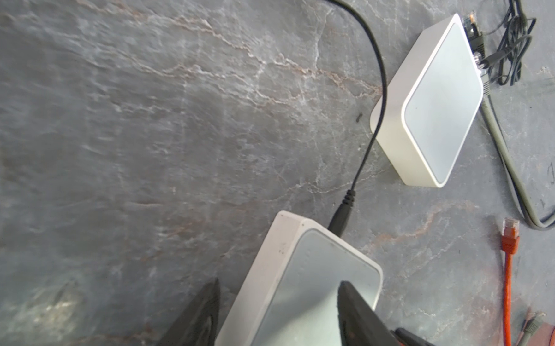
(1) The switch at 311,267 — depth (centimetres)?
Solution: About 9.3 centimetres.
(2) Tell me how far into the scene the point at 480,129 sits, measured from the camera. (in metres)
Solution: I'd say 0.233 metres.
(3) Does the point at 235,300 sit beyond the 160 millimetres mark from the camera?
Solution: no
